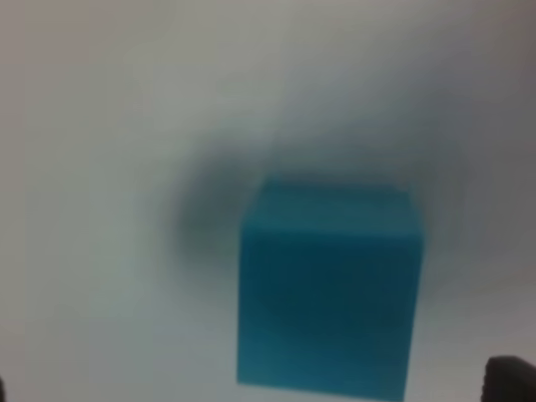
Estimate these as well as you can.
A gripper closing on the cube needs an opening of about 1.5 inches.
